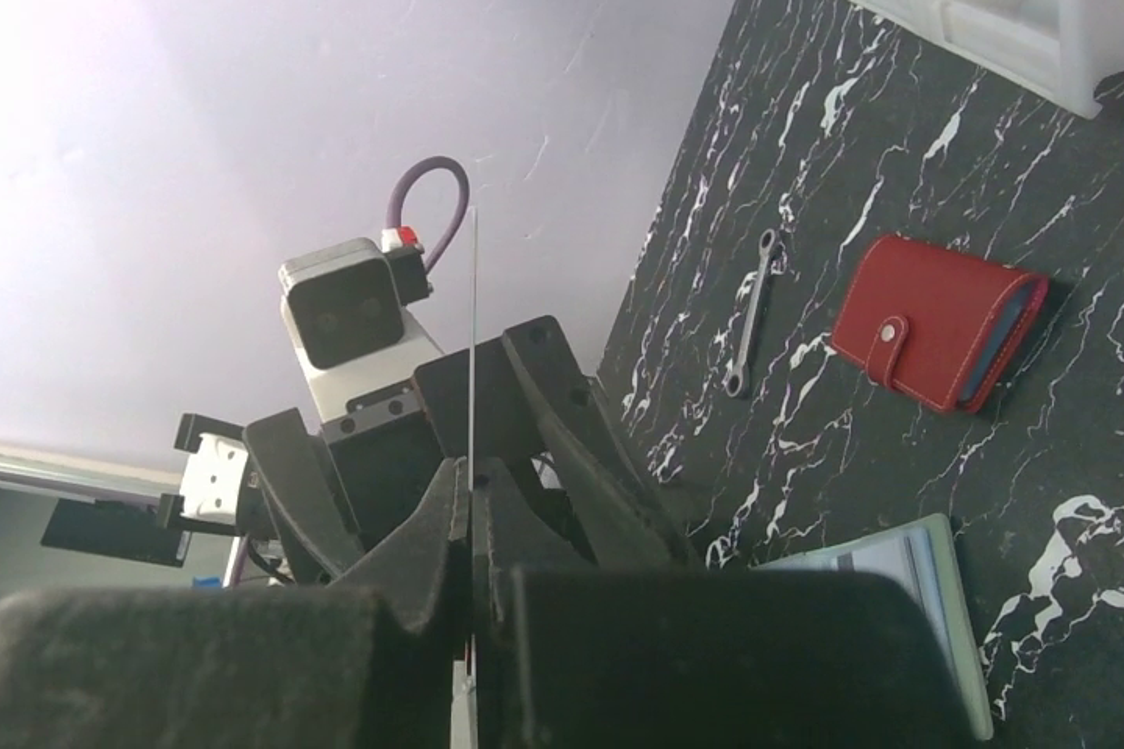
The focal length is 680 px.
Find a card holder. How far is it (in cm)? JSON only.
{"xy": [939, 308], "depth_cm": 35.1}
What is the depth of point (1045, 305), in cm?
31.9
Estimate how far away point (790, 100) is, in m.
0.564
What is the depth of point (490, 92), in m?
0.760
